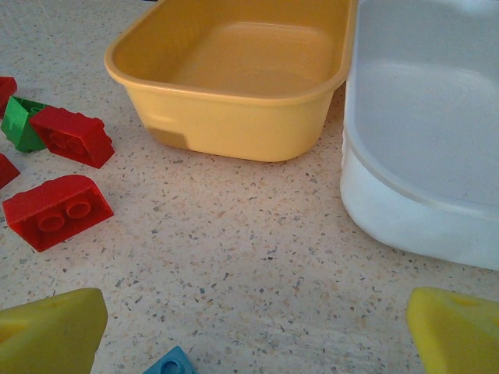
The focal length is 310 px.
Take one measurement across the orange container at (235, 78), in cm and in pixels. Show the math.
True size ~ 13.5 cm
Opposite edges: (117, 80), (344, 80)
Size in pixels = 344 - 117 = 227 px
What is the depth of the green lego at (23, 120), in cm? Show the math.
True size ~ 4.0 cm
Opposite edges: (23, 151), (24, 99)
Size in pixels = sqrt((24 - 23)**2 + (151 - 99)**2) = 52 px
Distance from the camera = focal length * true size / size in pixels = 310 * 4.0 / 52 = 23.8 cm
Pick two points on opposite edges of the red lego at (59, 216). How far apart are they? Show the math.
True size ~ 3.7 cm
Opposite edges: (43, 183), (69, 237)
Size in pixels = sqrt((69 - 43)**2 + (237 - 183)**2) = 60 px
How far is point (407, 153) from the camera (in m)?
0.238
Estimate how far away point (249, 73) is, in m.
0.301
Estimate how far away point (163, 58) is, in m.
0.268
